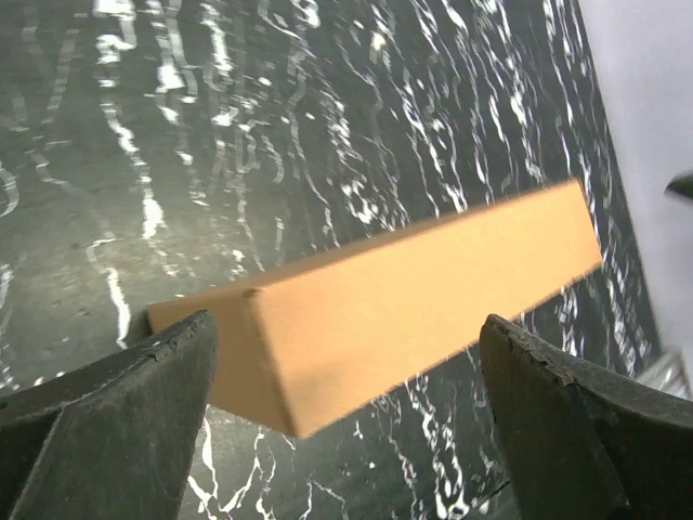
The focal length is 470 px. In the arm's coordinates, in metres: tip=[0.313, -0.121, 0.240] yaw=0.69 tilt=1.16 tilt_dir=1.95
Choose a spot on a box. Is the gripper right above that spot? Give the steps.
Box: pixel (341, 322)
Spot straight below the gripper: (285, 325)
Error right in the picture ~ 0.025 m
Error up in the picture ~ 0.002 m
Picture right, in the arm's axes = (cos(yaw), sin(yaw)) = (cos(0.69), sin(0.69)) = (0.771, 0.637)
Picture up, in the arm's axes = (-sin(yaw), cos(yaw)) = (-0.637, 0.771)
Move = error right * picture right + error up * picture up = 0.025 * (0.771, 0.637) + 0.002 * (-0.637, 0.771) = (0.018, 0.017) m
New position = tip + move = (0.313, -0.121) + (0.018, 0.017) = (0.331, -0.104) m
Distance to move = sqrt(0.018**2 + 0.017**2) = 0.025 m
Lined up (within 0.02 m)? 0.025 >= 0.02, so no
